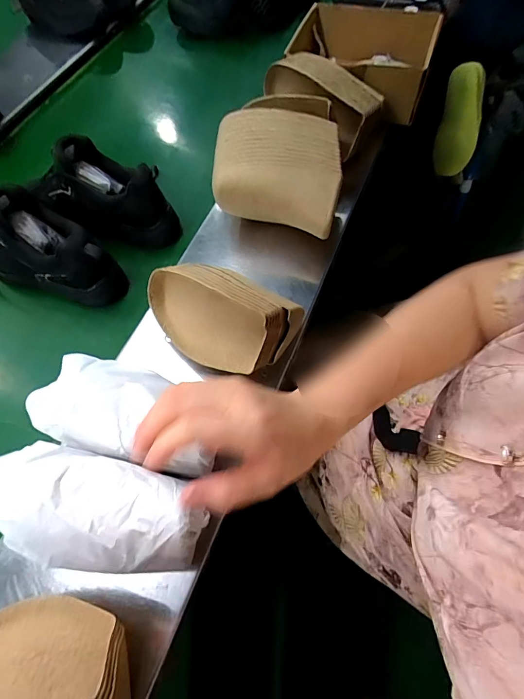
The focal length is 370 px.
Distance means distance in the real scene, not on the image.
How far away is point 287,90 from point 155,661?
0.80 metres

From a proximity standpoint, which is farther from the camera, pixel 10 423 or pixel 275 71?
pixel 275 71

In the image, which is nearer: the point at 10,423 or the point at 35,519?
the point at 35,519

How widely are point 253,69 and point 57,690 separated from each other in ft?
4.06

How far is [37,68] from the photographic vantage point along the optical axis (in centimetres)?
89.5

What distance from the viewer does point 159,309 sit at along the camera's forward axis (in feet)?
1.64

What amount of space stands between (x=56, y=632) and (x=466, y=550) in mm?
399

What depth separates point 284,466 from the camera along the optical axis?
241mm

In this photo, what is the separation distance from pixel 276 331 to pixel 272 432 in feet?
0.83

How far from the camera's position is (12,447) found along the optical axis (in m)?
0.52

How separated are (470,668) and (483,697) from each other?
0.01m

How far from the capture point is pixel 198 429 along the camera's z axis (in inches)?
8.71

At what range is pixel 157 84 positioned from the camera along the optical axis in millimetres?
1072

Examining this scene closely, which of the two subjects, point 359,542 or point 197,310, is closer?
point 197,310

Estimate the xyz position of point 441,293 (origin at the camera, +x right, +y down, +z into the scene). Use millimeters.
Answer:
(165, -51, 338)

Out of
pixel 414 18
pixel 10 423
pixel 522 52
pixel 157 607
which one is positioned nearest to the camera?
pixel 157 607

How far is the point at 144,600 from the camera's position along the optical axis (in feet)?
1.31

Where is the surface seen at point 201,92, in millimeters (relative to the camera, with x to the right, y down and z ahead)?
(-178, -760, 1090)

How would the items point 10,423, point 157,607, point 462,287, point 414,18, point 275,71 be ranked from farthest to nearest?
point 414,18 → point 275,71 → point 10,423 → point 157,607 → point 462,287

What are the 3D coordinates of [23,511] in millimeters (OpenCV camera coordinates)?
(-222, 151, 343)

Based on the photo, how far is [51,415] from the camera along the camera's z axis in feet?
1.29

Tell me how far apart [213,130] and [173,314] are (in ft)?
3.55

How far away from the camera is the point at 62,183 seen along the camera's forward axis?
1.959 feet
